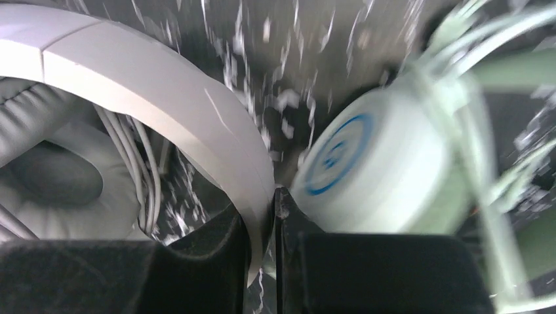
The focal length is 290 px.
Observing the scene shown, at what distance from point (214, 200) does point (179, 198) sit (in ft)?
0.104

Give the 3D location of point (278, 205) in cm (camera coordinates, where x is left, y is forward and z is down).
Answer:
(0.0, 11.4, 1.8)

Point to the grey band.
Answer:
(164,98)

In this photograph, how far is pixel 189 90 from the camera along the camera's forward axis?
0.092 meters

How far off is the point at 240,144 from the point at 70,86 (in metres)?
0.052

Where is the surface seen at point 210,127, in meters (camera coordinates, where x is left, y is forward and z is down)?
(0.022, 0.092, -0.010)

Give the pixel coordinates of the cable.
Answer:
(131, 163)

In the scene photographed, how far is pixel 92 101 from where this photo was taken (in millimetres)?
78

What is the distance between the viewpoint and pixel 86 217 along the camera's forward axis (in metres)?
0.174

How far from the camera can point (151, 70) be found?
8.6 cm

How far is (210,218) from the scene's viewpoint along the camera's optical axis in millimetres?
246

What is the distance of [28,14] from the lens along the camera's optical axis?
8.1 centimetres

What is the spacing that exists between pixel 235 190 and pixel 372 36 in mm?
138

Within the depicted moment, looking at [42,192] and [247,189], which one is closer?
[247,189]

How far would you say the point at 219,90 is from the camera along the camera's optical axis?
0.351 feet

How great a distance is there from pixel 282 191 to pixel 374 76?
10.5cm

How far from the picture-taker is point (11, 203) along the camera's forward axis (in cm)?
15.0

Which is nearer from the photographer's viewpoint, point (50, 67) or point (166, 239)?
point (50, 67)

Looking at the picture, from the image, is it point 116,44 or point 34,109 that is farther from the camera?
point 34,109
